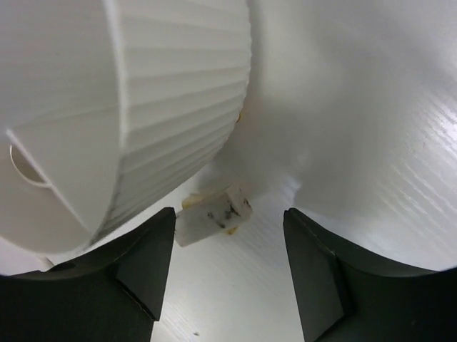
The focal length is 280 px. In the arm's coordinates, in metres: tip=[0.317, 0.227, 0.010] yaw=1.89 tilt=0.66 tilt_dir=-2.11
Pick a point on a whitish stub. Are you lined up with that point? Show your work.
Whitish stub: at (213, 214)
Going straight down, the gripper lands at: (230, 212)
Error right in the image ~ -0.010 m
Error up in the image ~ -0.003 m
Image right, in the arm's axes = (cos(yaw), sin(yaw)) = (cos(1.89), sin(1.89)) = (-0.314, 0.949)
Image up, in the arm's axes = (-sin(yaw), cos(yaw)) = (-0.949, -0.314)
Move = error right * image right + error up * image up = -0.010 * (-0.314, 0.949) + (-0.003) * (-0.949, -0.314) = (0.006, -0.009) m
New position = tip + move = (0.317, 0.227) + (0.006, -0.009) = (0.323, 0.218) m
Distance to move = sqrt(0.006**2 + (-0.009)**2) = 0.011 m
Lined up (within 0.02 m)? 0.011 < 0.02, so yes
